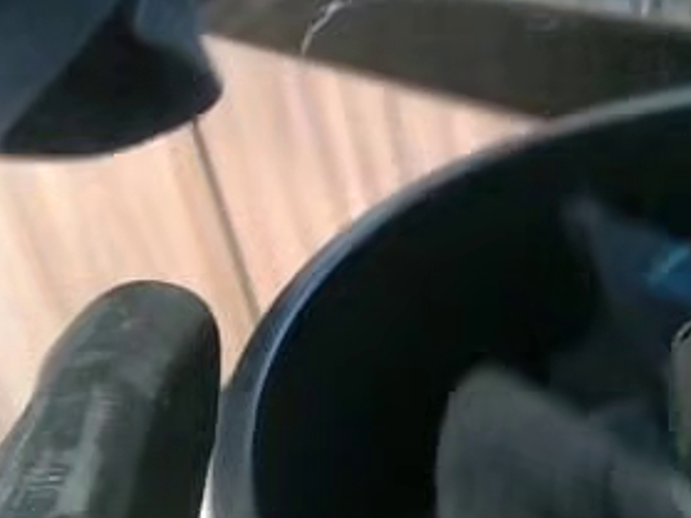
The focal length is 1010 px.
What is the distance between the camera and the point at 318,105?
3.816 feet

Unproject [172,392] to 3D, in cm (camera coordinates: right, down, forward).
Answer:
(-1.3, 1.0, 7.9)

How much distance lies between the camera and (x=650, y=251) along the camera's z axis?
1.043 feet

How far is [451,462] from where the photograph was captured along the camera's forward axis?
0.22 metres

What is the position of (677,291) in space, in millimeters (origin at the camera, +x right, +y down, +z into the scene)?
(101, 10, 308)

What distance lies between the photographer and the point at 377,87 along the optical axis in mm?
1039

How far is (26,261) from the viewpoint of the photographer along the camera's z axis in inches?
54.44

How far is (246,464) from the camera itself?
25.4 cm

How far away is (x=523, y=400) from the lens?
0.754 feet

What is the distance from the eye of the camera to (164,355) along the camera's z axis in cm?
8.2

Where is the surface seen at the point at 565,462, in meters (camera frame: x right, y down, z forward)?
(0.046, 0.043, 0.214)

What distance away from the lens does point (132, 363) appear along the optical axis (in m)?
0.08

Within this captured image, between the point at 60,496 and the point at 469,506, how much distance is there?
156 mm
